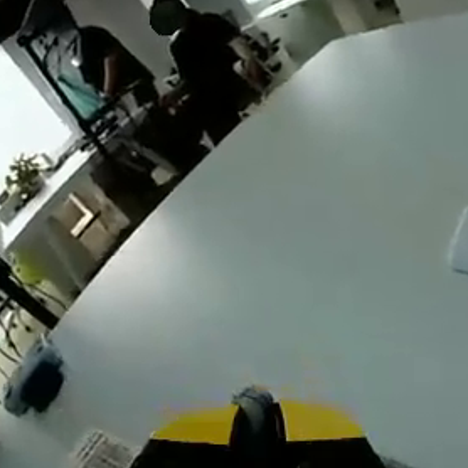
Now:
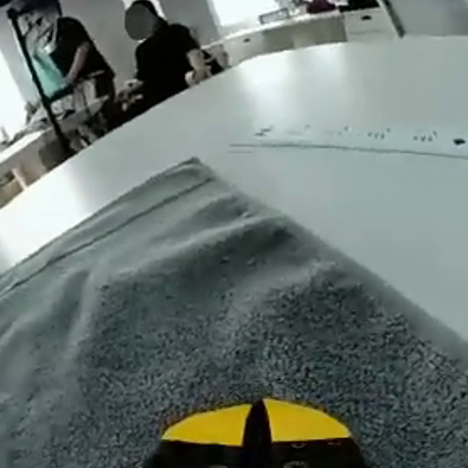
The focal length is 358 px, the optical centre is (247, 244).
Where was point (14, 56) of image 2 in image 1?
[39, 81]
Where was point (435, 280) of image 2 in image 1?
out of view
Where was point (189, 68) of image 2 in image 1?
[236, 57]
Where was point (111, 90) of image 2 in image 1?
[154, 94]
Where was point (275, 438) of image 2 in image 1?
out of view
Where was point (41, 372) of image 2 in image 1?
out of view
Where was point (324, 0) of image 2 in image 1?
out of view
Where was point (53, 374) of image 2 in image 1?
out of view
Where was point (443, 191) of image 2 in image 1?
out of view
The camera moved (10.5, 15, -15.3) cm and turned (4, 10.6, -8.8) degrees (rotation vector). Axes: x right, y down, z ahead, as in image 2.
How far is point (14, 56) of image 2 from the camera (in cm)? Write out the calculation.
In image 1: (39, 81)
Lens distortion: too large to triangulate
Depth by eye ≈ 313.0 cm
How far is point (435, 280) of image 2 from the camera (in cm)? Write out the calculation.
In image 1: out of view, so can't triangulate
Depth by eye ≈ 14.3 cm
